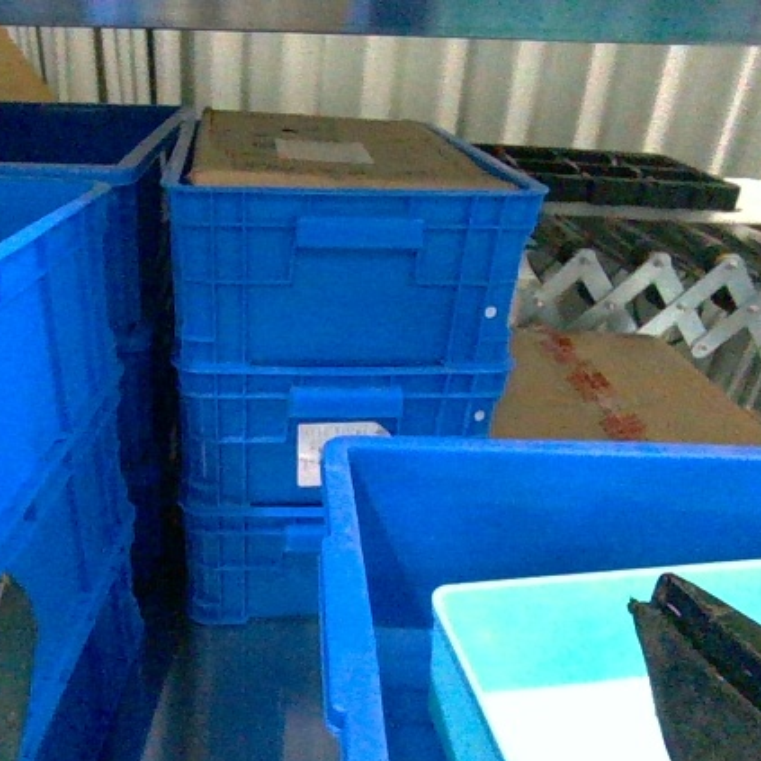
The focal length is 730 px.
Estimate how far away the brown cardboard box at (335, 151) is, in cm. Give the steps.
Real span ≈ 27.8 cm
Edges: (197, 147), (465, 156)
Span in pixels = √((465 - 197)² + (156 - 147)²) = 268 px
Depth = focal length × real span / span in pixels = 730 × 27.8 / 268 = 75.7 cm
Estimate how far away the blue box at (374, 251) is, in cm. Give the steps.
Real span ≈ 29.4 cm
Edges: (174, 243), (521, 257)
Span in pixels = √((521 - 174)² + (257 - 243)²) = 347 px
Depth = focal length × real span / span in pixels = 730 × 29.4 / 347 = 61.9 cm
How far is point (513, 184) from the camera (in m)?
0.63
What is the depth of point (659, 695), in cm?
10.0
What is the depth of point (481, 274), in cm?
62.6
